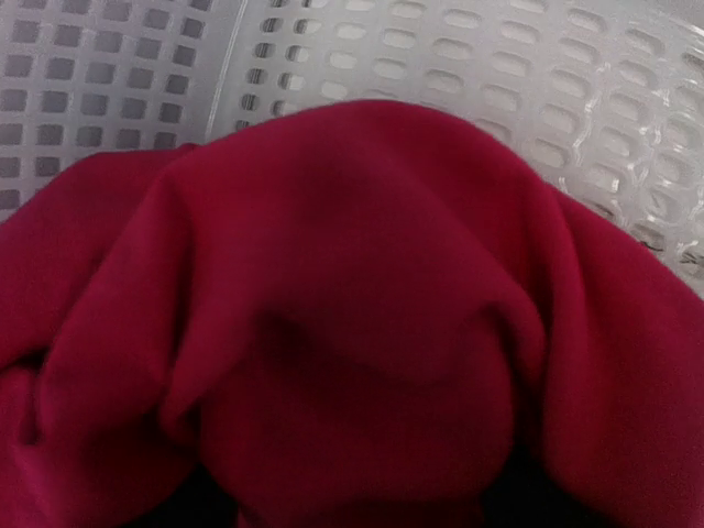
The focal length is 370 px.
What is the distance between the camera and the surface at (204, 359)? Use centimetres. Somewhere near 6.6 centimetres.
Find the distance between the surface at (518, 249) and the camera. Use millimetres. It's about 78 millimetres away.
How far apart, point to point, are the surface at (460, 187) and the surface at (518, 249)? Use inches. About 0.8 inches.
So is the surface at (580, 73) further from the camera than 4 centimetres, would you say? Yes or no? yes
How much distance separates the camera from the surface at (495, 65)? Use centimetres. The depth is 8.1 centimetres.
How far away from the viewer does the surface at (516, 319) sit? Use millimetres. Roughly 68 millimetres.
